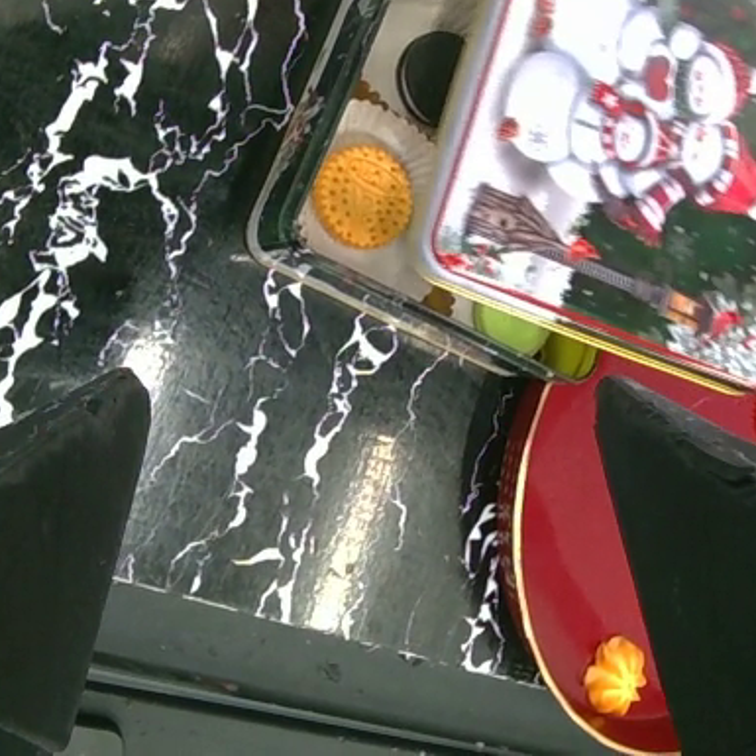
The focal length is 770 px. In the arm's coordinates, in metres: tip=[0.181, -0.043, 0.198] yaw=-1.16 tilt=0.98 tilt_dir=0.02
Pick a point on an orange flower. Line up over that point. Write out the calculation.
Orange flower: pixel (615, 676)
Where the gripper would land: (151, 339)
Error right in the image ~ 0.260 m
Error up in the image ~ -0.199 m
Image right, in the arm's axes = (cos(yaw), sin(yaw)) = (cos(-1.16), sin(-1.16)) = (0.399, -0.917)
Image up, in the arm's axes = (-sin(yaw), cos(yaw)) = (0.917, 0.399)
Move = error right * image right + error up * image up = 0.260 * (0.399, -0.917) + (-0.199) * (0.917, 0.399) = (-0.079, -0.318) m
Target = tip + move = (0.181, -0.043) + (-0.079, -0.318) = (0.102, -0.361) m
Distance to move = sqrt((-0.079)**2 + (-0.318)**2) = 0.328 m
Lined up before moving (within 0.02 m)? 0.328 >= 0.02, so no
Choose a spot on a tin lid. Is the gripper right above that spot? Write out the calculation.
Tin lid: pixel (633, 77)
Where the gripper would land: (151, 339)
Error right in the image ~ 0.162 m
Error up in the image ~ 0.106 m
Image right, in the arm's axes = (cos(yaw), sin(yaw)) = (cos(-1.16), sin(-1.16)) = (0.399, -0.917)
Image up, in the arm's axes = (-sin(yaw), cos(yaw)) = (0.917, 0.399)
Move = error right * image right + error up * image up = 0.162 * (0.399, -0.917) + 0.106 * (0.917, 0.399) = (0.162, -0.106) m
Target = tip + move = (0.181, -0.043) + (0.162, -0.106) = (0.343, -0.149) m
Distance to move = sqrt(0.162**2 + (-0.106)**2) = 0.194 m
Lined up (within 0.02 m)? 0.194 >= 0.02, so no
